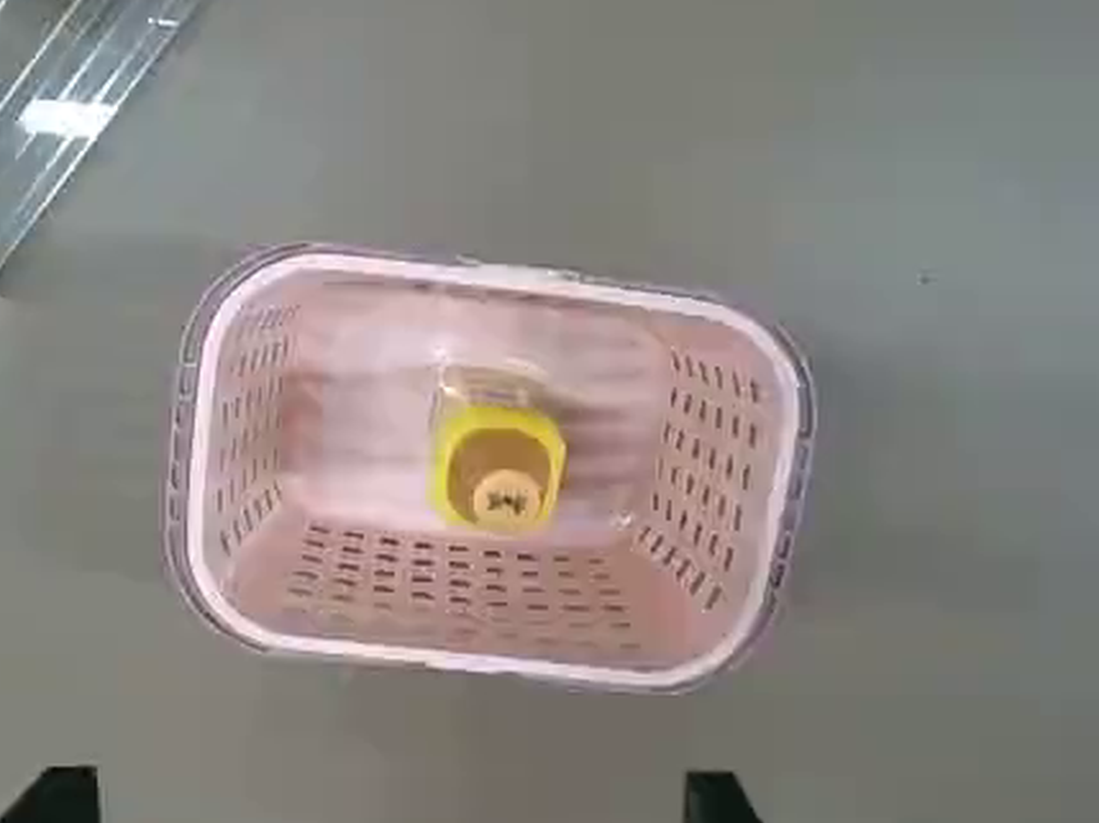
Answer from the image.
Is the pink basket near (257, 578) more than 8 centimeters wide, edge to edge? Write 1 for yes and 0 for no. 1
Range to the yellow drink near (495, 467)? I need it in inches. Approx. 18.1 inches.
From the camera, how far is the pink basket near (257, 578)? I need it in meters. Approx. 0.526 meters.
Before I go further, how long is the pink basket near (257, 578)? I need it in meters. Approx. 0.300 meters.
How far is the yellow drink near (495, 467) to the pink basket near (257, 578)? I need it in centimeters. Approx. 15.2 centimeters.
